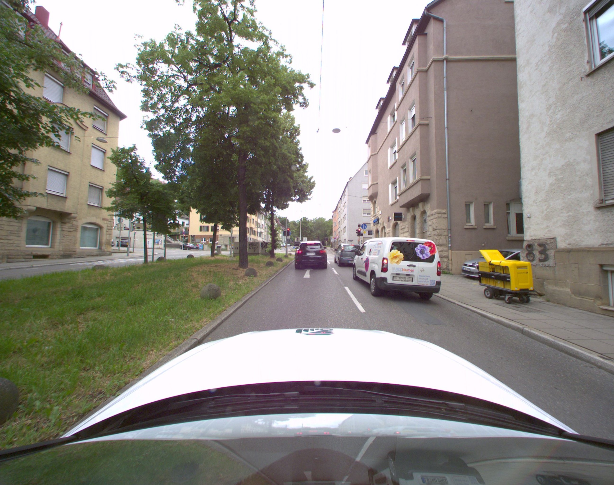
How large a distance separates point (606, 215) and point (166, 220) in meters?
15.0

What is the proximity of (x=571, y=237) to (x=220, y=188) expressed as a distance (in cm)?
1275

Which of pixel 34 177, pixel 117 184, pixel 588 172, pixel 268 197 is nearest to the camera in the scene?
pixel 588 172

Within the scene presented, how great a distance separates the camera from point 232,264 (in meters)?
12.0

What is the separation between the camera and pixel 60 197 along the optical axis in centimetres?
1597

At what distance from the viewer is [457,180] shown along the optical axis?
1238 centimetres

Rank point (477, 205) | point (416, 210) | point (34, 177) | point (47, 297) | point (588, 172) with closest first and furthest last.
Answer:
point (47, 297) → point (588, 172) → point (34, 177) → point (477, 205) → point (416, 210)

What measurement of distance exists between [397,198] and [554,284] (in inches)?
506

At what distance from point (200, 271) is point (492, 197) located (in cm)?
1487

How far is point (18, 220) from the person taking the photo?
5.74m

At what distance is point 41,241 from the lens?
1590cm

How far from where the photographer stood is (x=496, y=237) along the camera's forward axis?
1211 cm

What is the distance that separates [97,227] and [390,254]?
2462 centimetres

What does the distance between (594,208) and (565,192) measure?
816 millimetres

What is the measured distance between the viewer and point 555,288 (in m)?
6.14

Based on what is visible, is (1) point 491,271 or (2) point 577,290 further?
(1) point 491,271

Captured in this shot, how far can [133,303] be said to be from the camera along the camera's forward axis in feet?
15.7

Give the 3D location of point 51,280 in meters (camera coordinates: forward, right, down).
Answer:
(7.10, -8.01, 1.20)

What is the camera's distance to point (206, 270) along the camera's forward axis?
9511mm

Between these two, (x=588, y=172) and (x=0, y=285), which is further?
(x=0, y=285)

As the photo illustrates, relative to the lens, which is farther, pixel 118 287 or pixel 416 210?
pixel 416 210

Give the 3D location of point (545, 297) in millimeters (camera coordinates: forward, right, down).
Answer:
(6380, 6506, 1539)

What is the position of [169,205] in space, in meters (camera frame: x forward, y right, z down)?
(11.52, -7.14, -1.77)
